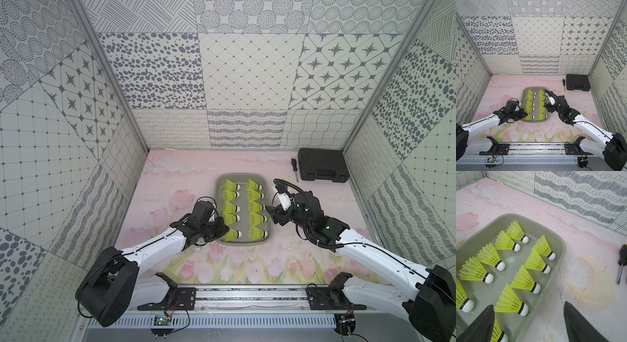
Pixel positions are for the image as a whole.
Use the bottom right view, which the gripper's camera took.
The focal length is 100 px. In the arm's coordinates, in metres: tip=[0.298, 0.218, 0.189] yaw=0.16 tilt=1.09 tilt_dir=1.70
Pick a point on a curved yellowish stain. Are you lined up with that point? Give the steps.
Curved yellowish stain: at (591, 289)
Where the gripper would land if lowered vertically: (525, 320)
Error right in the picture: about 0.189 m
Error up in the picture: about 0.072 m
Picture right, in the arm's axes = (cos(yaw), sin(yaw)) = (cos(0.16), sin(0.16)) = (0.987, 0.159)
Picture up, in the arm's axes = (-sin(yaw), cos(yaw)) = (-0.159, 0.987)
Move = error right * picture right + error up * picture up = 0.189 * (0.987, 0.159) + 0.072 * (-0.159, 0.987) = (0.175, 0.101) m
Target = tip + move = (0.298, 0.218) + (0.175, 0.101) = (0.473, 0.319) m
Distance to move = sqrt(0.175^2 + 0.101^2) = 0.202 m
Lined up (within 0.02 m)? 0.202 >= 0.02, so no
